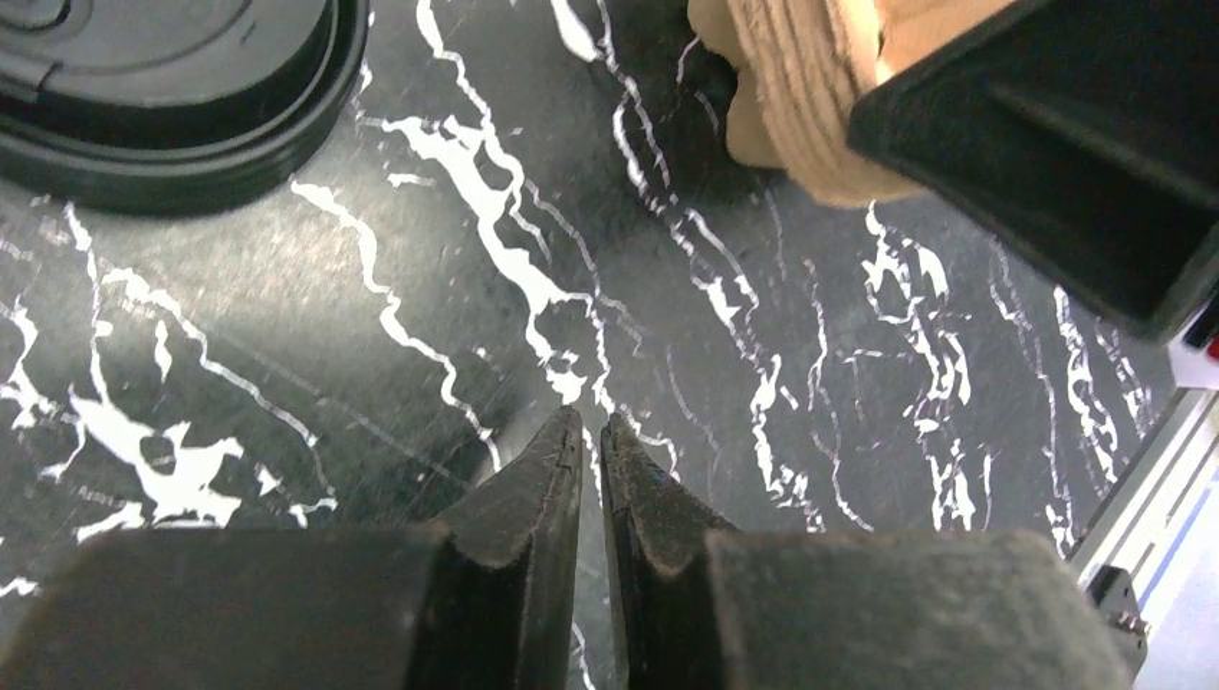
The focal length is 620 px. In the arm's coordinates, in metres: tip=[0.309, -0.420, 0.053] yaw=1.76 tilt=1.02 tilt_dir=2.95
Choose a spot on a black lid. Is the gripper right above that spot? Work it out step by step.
Black lid: at (176, 97)
Spot straight below the gripper: (526, 416)
Offset right in the image: about -0.084 m
Offset up in the image: about 0.059 m
Image right, in the arm's axes = (cos(yaw), sin(yaw)) = (cos(1.76), sin(1.76)) = (-0.188, 0.982)
Image up, in the arm's axes = (-sin(yaw), cos(yaw)) = (-0.982, -0.188)
Move = offset right * image right + offset up * image up = -0.084 * (-0.188, 0.982) + 0.059 * (-0.982, -0.188) = (-0.042, -0.094) m
Goal = tip + move = (0.309, -0.420) + (-0.042, -0.094) = (0.267, -0.514) m
Length of the move = sqrt((-0.042)^2 + (-0.094)^2) = 0.103 m
Lined up (within 0.02 m)? 0.103 >= 0.02, so no
